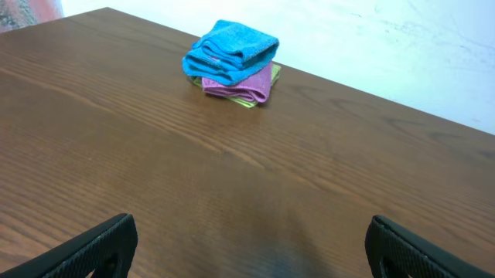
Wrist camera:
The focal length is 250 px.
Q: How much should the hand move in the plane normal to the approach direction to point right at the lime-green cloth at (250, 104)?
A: 0.1 centimetres right, 6.1 centimetres down
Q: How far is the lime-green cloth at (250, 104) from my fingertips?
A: 33.9 centimetres
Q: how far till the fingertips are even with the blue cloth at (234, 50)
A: 33.4 centimetres
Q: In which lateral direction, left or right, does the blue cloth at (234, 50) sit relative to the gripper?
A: left
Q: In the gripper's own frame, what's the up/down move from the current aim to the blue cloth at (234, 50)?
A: 2.6 centimetres up
